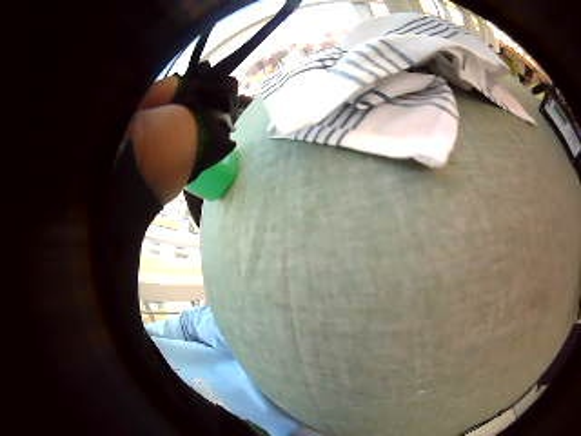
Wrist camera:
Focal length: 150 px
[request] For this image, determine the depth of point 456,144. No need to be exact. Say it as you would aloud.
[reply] eight centimetres
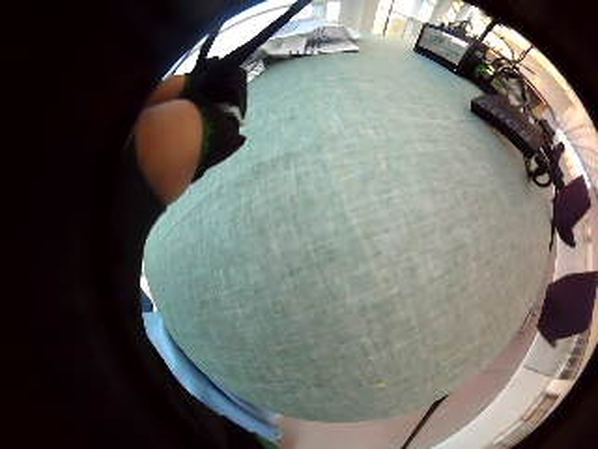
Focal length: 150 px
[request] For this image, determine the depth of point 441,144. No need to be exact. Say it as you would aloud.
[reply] ten centimetres
